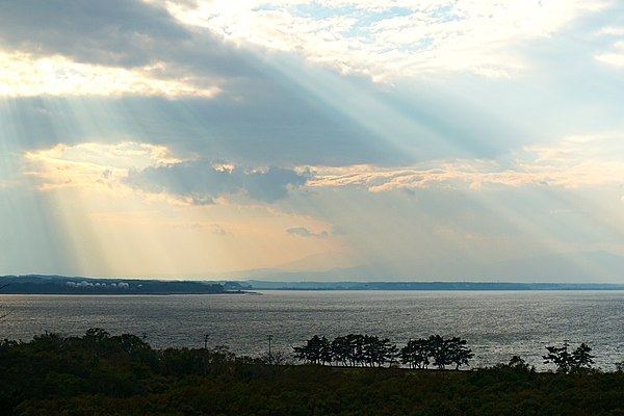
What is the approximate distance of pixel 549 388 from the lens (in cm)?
7762

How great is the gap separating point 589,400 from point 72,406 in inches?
2157

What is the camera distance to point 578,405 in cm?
6944

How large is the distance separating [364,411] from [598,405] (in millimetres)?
24449

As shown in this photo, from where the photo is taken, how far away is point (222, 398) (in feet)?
245

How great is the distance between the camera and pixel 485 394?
252 feet

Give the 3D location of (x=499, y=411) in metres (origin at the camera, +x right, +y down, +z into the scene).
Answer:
(19.30, 20.91, 67.50)

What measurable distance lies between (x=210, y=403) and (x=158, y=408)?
5.78 meters

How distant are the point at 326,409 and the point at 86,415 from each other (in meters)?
25.2

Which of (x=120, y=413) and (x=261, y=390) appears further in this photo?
(x=261, y=390)

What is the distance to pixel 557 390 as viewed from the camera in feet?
249

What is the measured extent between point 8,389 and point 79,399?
309 inches

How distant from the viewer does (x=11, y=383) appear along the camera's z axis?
7650 centimetres

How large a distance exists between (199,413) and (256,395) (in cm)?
774

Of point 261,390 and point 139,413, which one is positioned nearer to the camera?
point 139,413

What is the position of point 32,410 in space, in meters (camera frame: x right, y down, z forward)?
(-28.29, 20.49, 66.50)

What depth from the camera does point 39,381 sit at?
78.4 metres

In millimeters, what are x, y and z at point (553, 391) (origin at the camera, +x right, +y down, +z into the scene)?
(27993, 21251, 76000)

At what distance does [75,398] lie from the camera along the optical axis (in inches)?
2864

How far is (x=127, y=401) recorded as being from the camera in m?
72.6
